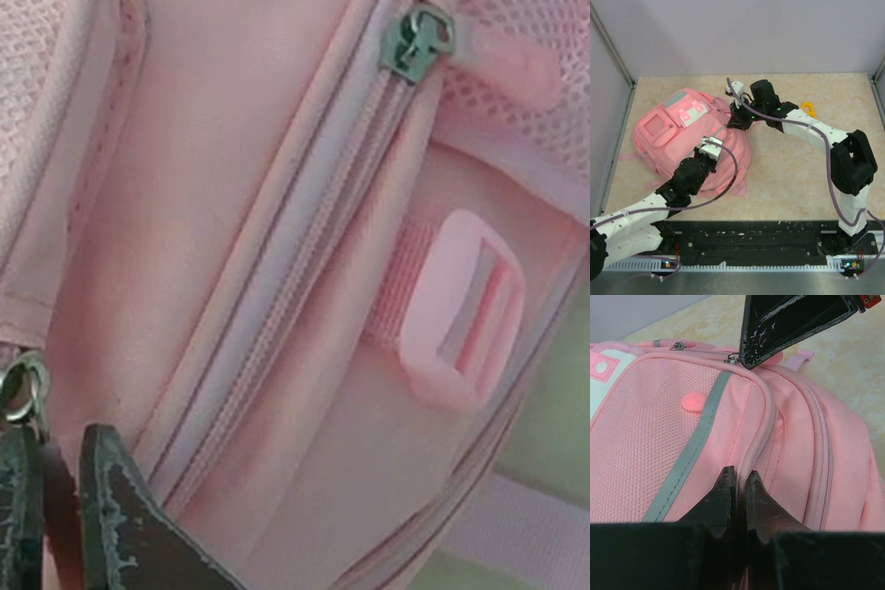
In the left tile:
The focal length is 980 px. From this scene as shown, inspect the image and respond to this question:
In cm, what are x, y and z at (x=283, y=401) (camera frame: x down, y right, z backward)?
(1.8, -0.3, -16.8)

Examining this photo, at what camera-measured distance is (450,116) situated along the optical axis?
199mm

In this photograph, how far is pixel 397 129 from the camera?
0.182 metres

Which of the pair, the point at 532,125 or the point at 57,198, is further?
the point at 532,125

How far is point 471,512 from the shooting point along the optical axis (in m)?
0.296

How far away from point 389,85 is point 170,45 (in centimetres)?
4.1

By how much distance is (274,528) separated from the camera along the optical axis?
0.184 m

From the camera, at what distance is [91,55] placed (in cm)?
14.6

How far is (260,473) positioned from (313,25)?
3.04 inches

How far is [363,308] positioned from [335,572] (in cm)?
6.3

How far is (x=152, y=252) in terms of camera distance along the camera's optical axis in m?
0.155

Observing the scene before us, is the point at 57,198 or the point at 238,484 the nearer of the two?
the point at 57,198

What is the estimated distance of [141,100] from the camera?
15.9 centimetres

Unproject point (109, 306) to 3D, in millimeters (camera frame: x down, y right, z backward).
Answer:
(2, -29, -152)

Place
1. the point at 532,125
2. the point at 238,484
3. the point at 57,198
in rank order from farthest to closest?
1. the point at 532,125
2. the point at 238,484
3. the point at 57,198

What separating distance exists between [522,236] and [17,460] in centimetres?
13.2

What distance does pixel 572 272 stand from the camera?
0.782 feet

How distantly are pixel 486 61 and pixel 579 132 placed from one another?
29 millimetres

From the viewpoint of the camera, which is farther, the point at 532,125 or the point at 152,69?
the point at 532,125

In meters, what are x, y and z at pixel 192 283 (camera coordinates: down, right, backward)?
(-0.002, -0.017, -0.156)

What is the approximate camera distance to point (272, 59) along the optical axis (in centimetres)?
16.8

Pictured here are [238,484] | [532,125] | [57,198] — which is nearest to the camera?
[57,198]
